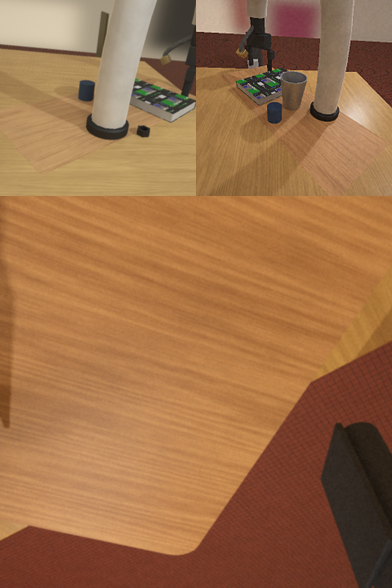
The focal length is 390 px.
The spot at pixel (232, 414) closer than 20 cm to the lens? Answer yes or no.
Yes

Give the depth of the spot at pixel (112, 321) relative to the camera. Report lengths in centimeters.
9.6

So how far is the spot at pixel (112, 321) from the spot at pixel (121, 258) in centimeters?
1.6

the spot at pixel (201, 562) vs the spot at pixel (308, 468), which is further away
spot at pixel (201, 562)

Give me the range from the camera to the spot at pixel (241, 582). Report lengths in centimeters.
178.0

